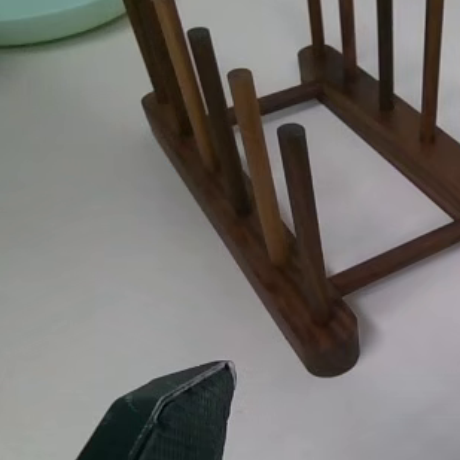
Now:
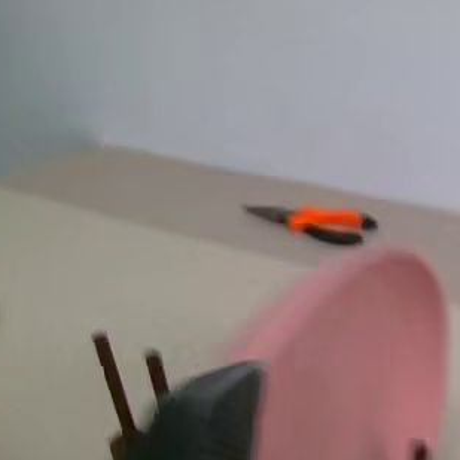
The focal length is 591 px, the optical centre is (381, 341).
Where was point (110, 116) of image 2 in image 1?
out of view
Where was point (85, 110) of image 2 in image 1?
out of view
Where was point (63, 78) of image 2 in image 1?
out of view
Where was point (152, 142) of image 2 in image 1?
out of view
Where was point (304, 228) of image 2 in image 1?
out of view
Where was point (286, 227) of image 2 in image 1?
out of view
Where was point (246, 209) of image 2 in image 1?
out of view
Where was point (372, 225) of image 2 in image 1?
out of view
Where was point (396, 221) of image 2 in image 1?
out of view
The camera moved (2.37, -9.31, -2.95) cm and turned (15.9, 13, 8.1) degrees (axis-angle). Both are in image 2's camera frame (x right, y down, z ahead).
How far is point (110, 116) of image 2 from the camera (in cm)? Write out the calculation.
Match in image 1: out of view, so can't triangulate
Estimated depth ≈ 84.8 cm
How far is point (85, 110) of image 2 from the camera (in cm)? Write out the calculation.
Match in image 1: out of view, so can't triangulate
Estimated depth ≈ 86.4 cm
